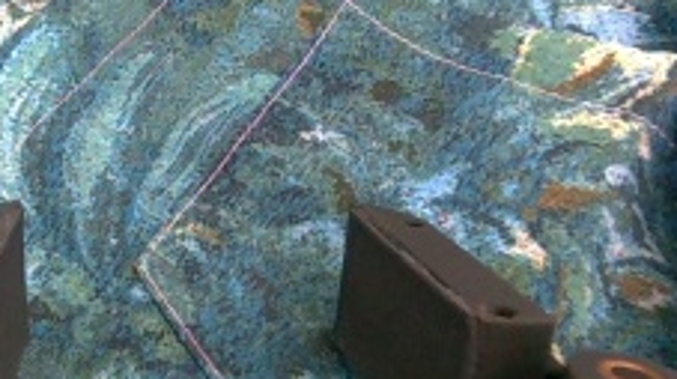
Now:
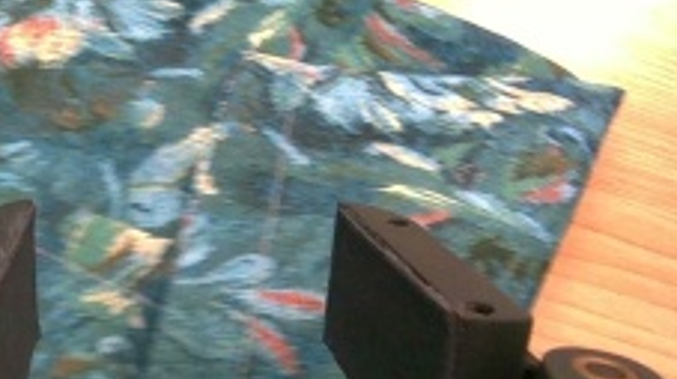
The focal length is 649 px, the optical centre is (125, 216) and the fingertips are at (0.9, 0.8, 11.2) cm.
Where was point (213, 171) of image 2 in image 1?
out of view
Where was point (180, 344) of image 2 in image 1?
out of view
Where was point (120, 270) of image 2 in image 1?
[603, 89]
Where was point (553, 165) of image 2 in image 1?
out of view
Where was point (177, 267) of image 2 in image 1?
out of view
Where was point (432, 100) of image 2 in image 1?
out of view
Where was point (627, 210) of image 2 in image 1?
out of view
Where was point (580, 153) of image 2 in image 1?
out of view
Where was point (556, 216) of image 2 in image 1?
out of view
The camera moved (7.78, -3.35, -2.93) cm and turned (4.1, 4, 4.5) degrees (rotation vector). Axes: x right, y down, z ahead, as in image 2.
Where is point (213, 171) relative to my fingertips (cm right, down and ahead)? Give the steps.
Same point in image 1: out of view, so can't triangulate
Depth by eye ≈ 16.7 cm
Right of the camera = (x - centre x) × depth / focal length = (213 - 125) × 16.7 / 649 = 2.3 cm
Down from the camera = (y - centre y) × depth / focal length = (171 - 216) × 16.7 / 649 = -1.2 cm
From the fingertips = (right, down, depth) - fingertips = (2.3, -1.2, 16.7) - (0.9, 0.8, 11.2) = (1.4, -2.0, 5.5) cm
Between the fingers? no
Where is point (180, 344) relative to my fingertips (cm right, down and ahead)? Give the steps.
Same point in image 1: out of view, so can't triangulate
Depth by eye ≈ 13.3 cm
Right of the camera = (x - centre x) × depth / focal length = (180 - 125) × 13.3 / 649 = 1.1 cm
Down from the camera = (y - centre y) × depth / focal length = (344 - 216) × 13.3 / 649 = 2.6 cm
From the fingertips = (right, down, depth) - fingertips = (1.1, 2.6, 13.3) - (0.9, 0.8, 11.2) = (0.2, 1.8, 2.1) cm
Between the fingers? no
